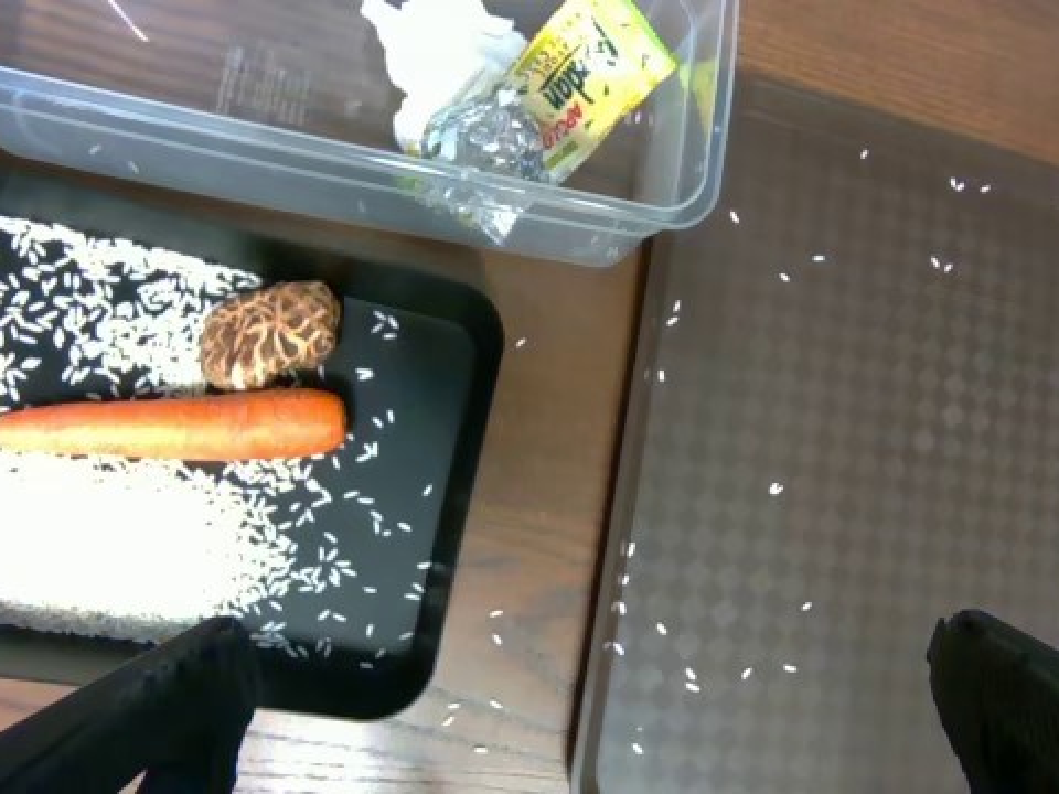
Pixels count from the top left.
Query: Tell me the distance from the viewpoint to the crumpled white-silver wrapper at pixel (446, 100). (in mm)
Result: 325 mm
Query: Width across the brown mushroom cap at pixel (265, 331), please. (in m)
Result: 0.037 m
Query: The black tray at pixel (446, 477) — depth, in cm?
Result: 33.7 cm
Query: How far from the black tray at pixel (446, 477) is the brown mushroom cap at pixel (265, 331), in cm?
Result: 10.1 cm
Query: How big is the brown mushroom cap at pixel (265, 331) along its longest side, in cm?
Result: 6.0 cm
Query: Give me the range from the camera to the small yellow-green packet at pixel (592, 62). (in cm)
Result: 33.3 cm
